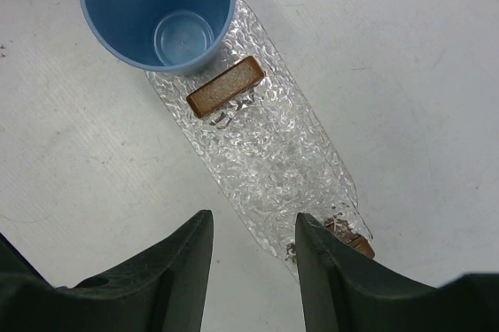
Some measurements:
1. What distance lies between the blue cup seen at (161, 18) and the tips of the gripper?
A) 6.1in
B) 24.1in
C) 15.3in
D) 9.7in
D)
